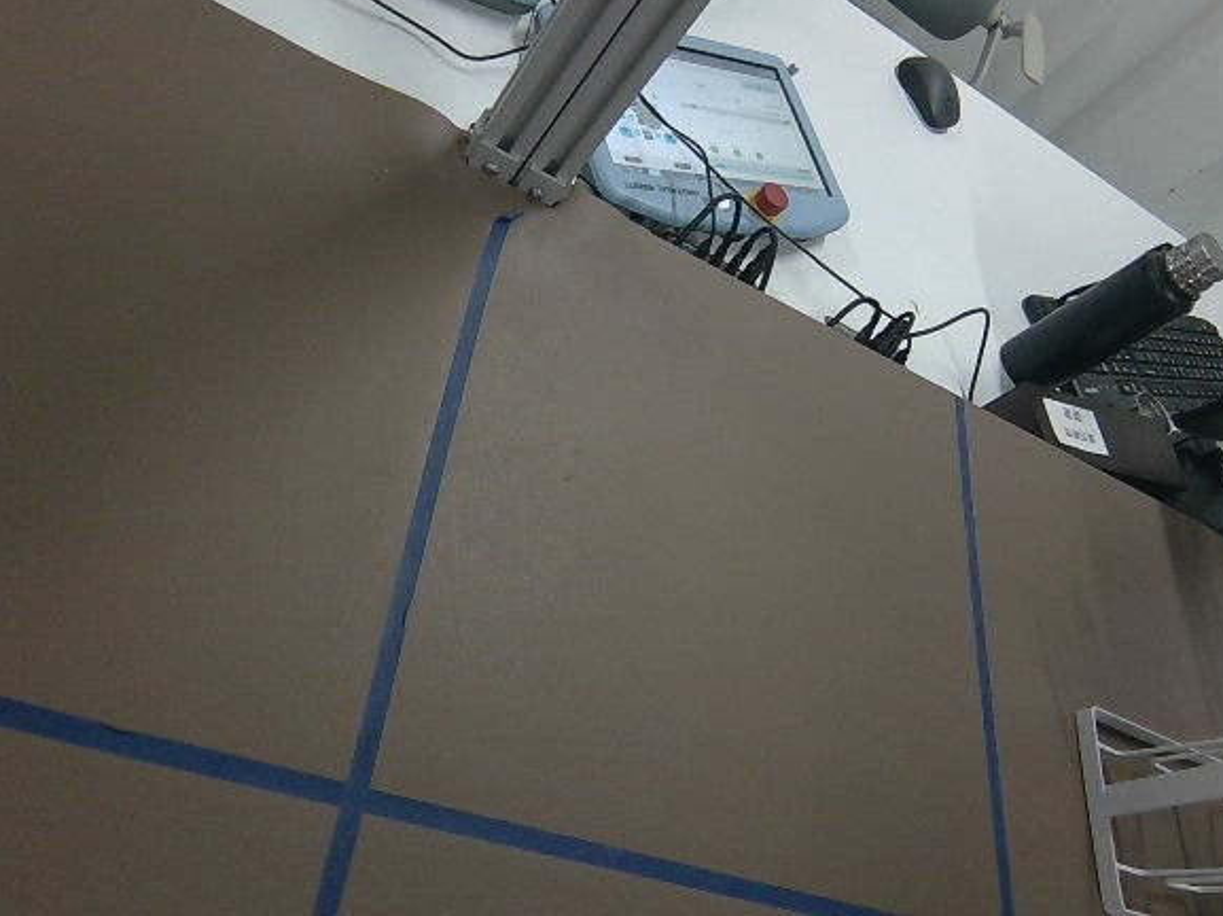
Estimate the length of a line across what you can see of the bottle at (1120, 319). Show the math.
Physical size ≈ 6.6 cm
Edge pixels: (1098, 283), (1133, 341)
Apparent size = sqrt((1133 - 1098)^2 + (341 - 283)^2) = 68 px
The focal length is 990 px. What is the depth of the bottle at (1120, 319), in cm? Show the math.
Distance from the camera = focal length * physical size / apparent size = 990 * 6.6 / 68 = 96.1 cm
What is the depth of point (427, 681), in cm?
45.1
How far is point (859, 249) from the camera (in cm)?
100.7
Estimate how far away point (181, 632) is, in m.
0.40
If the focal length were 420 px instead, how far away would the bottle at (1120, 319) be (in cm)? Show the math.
Distance from the camera = focal length * physical size / apparent size = 420 * 6.6 / 68 = 40.8 cm
